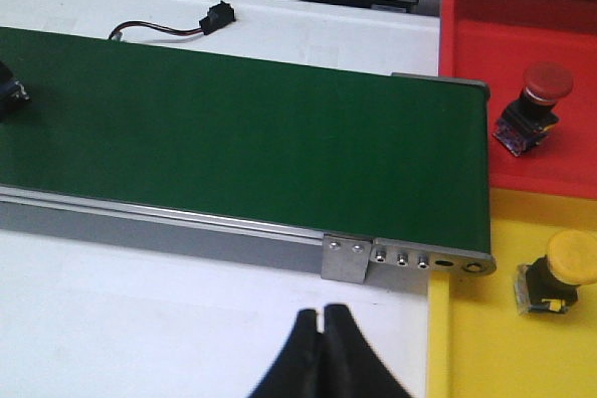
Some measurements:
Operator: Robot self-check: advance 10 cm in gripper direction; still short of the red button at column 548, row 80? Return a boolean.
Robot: true
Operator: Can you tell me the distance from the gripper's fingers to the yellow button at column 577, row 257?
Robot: 25.0 cm
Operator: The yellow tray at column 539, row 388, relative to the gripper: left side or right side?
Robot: right
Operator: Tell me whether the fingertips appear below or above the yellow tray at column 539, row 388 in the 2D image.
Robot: above
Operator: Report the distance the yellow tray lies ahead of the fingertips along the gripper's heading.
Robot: 17.3 cm
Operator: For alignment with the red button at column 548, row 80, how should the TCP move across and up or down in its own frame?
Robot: 17.7 cm right / 3.1 cm up
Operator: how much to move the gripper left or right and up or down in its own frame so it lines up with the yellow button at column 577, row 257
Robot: 16.0 cm right / 6.5 cm down
